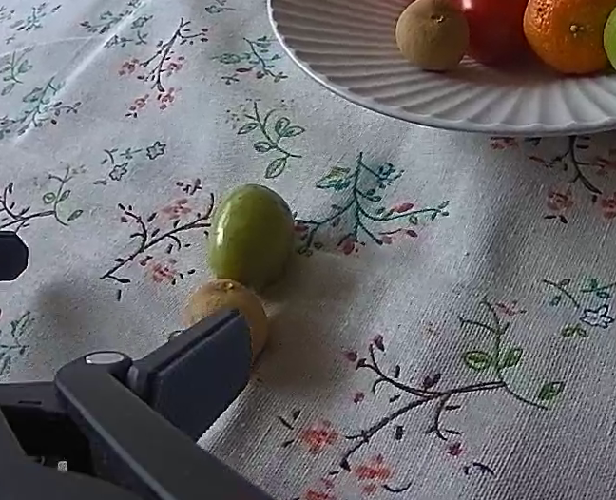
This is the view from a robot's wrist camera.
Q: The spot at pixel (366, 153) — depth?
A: 9.8 inches.
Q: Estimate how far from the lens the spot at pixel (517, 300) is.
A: 7.5 inches.
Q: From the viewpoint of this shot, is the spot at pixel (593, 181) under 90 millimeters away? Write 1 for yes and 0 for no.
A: 0
